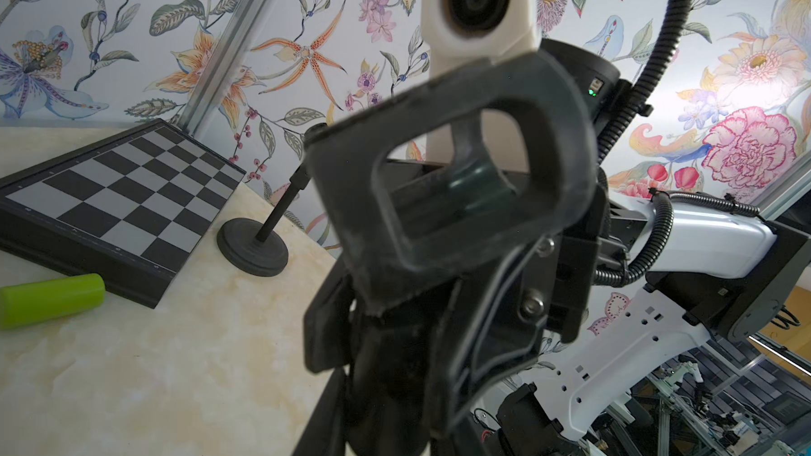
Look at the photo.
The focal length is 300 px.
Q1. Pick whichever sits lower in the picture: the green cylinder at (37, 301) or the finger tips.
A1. The finger tips.

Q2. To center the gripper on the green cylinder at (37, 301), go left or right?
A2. Left.

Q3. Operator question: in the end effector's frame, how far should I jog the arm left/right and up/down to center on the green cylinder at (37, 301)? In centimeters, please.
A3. Left by 27.4 centimeters; down by 7.6 centimeters.

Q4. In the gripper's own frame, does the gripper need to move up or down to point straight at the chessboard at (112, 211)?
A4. Down.

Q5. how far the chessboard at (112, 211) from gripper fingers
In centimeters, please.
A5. About 38.0 centimeters.

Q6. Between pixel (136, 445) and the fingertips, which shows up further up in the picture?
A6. The fingertips.

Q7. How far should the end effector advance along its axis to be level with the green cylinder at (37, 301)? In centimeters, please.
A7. About 11.9 centimeters.

